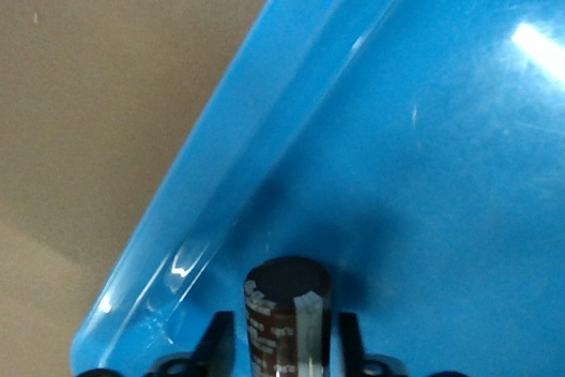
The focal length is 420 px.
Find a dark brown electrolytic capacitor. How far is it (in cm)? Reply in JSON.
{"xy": [287, 332], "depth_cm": 12.4}
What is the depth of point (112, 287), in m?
0.13
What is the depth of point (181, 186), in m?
0.11
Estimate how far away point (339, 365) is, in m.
0.15
